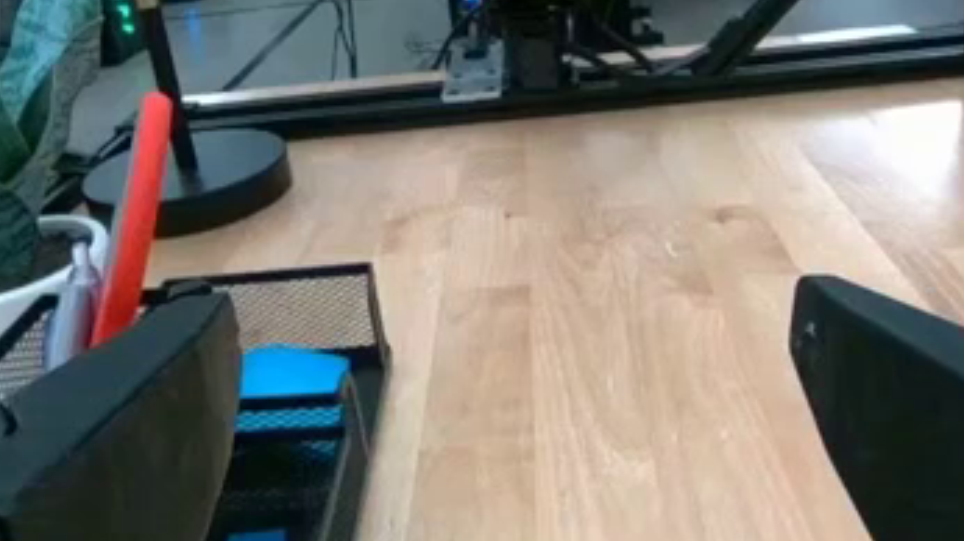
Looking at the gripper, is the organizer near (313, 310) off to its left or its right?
Left.
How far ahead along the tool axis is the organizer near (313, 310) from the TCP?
28.5 centimetres.
